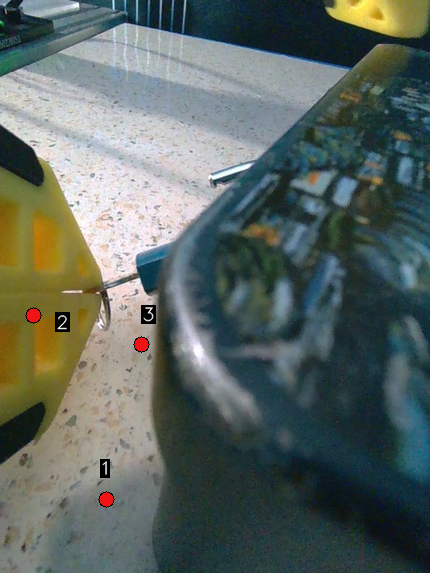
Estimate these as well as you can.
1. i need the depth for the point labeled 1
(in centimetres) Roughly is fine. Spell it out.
eight centimetres
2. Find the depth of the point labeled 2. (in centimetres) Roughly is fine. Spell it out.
six centimetres
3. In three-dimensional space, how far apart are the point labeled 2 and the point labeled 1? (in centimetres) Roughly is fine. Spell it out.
five centimetres
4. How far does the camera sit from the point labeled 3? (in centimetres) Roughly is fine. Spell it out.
eleven centimetres
